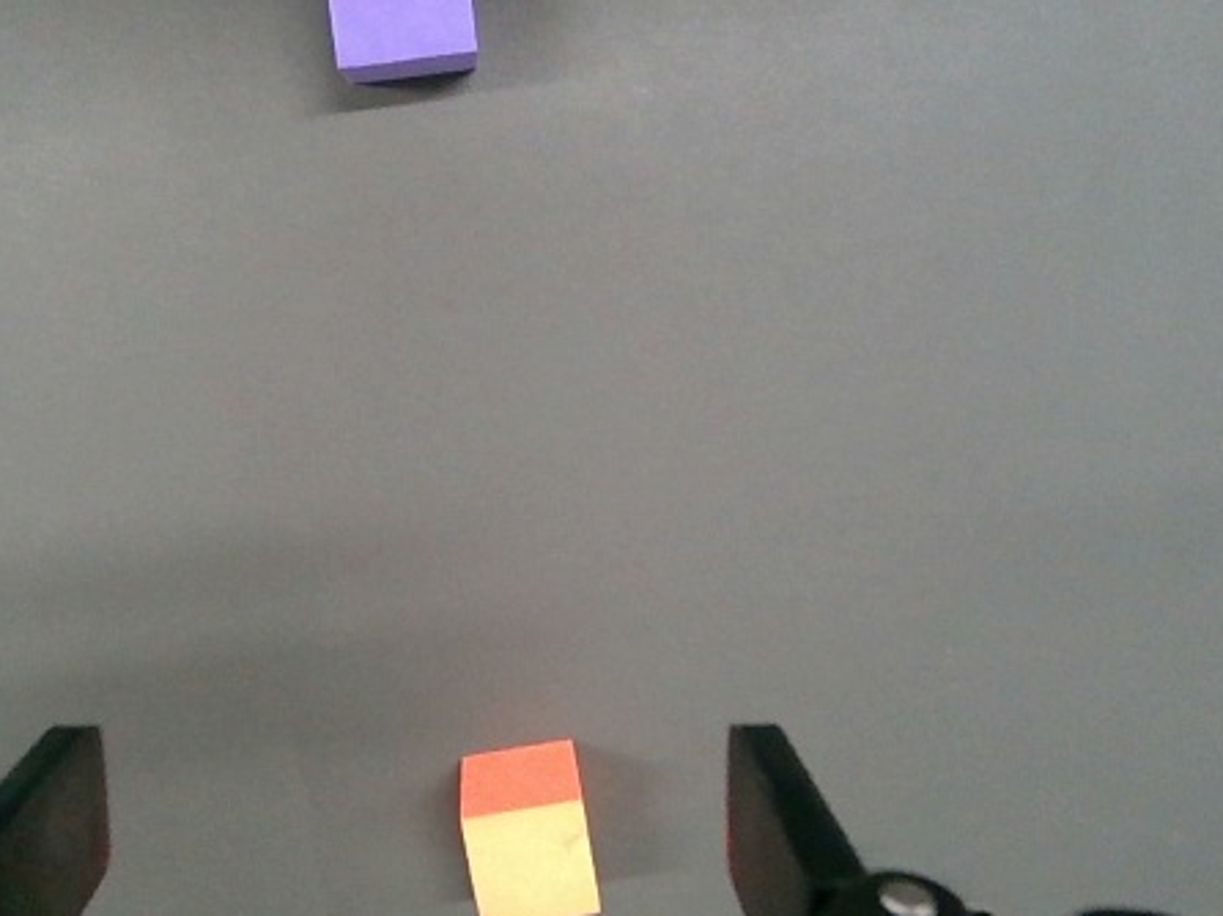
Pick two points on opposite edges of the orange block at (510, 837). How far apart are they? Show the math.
Real size: about 5.9 cm
Edge pixels: (467, 845), (586, 825)
Size in the image = sqrt((586 - 467)^2 + (845 - 825)^2) = 121 px
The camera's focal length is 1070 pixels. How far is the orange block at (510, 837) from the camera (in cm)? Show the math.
Distance = focal length * real size / size in the image = 1070 * 5.9 / 121 = 52.2 cm
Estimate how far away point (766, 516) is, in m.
0.55
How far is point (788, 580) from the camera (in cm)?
55.6
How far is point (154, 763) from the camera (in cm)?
57.7
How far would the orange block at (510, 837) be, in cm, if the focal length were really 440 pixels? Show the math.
Distance = focal length * real size / size in the image = 440 * 5.9 / 121 = 21.5 cm
